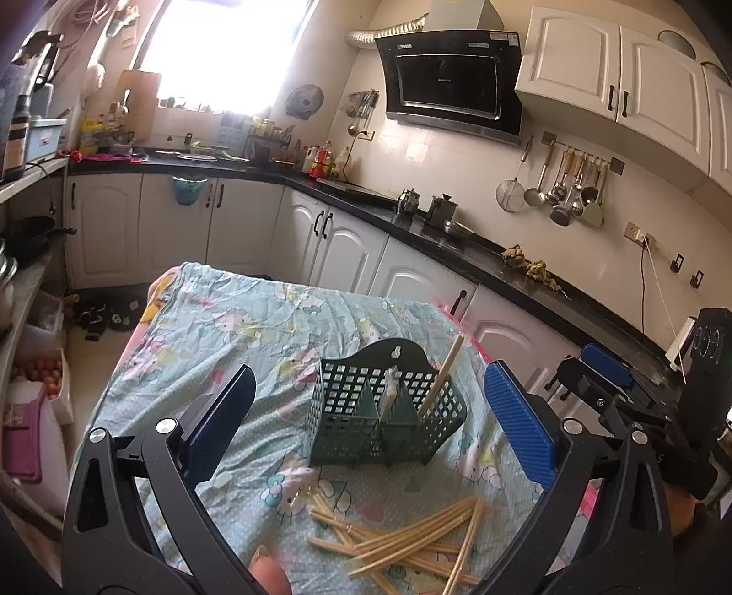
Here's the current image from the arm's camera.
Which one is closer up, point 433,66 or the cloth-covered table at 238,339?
The cloth-covered table at 238,339.
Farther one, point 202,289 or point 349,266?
Point 349,266.
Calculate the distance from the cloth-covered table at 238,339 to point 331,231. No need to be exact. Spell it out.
Ninety centimetres.
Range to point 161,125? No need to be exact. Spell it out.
One hundred nineteen centimetres.
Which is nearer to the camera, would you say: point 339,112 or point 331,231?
Point 331,231.
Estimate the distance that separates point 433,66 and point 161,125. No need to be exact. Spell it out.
One hundred sixty-five centimetres.
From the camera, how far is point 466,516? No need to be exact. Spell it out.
Twenty-six centimetres.
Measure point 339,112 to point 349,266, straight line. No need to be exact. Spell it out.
One hundred fifty-one centimetres.
